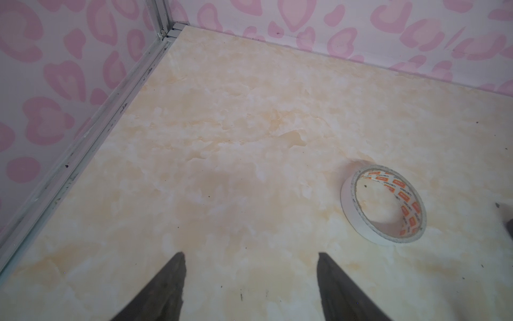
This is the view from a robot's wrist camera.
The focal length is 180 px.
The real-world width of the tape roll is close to 0.093 metres.
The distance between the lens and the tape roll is 0.243 metres.
